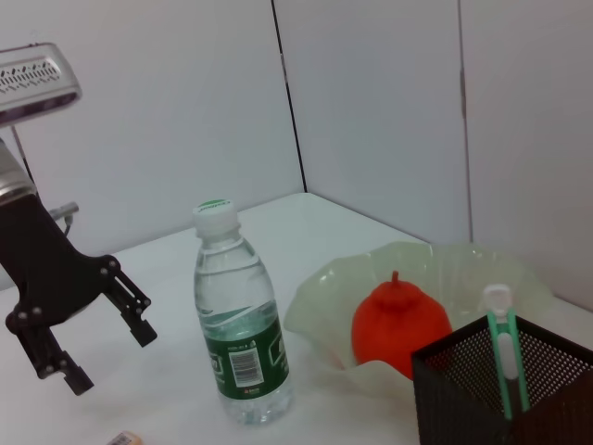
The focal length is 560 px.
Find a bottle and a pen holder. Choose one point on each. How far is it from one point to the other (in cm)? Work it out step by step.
Bottle: pixel (235, 303), depth ≈ 40.9 cm
Pen holder: pixel (460, 412), depth ≈ 28.9 cm
Difference across the image ≈ 13.5 cm
Depth difference = 40.9 - 28.9 = 12.0 cm
Straight-line distance = √(difference across the image² + depth difference²) = √(13.5² + 12.0²) = 18.1 cm
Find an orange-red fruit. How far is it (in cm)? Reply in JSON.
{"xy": [398, 320], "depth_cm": 45.3}
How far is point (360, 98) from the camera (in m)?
0.732
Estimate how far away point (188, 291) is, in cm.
68.3
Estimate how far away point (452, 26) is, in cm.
55.0
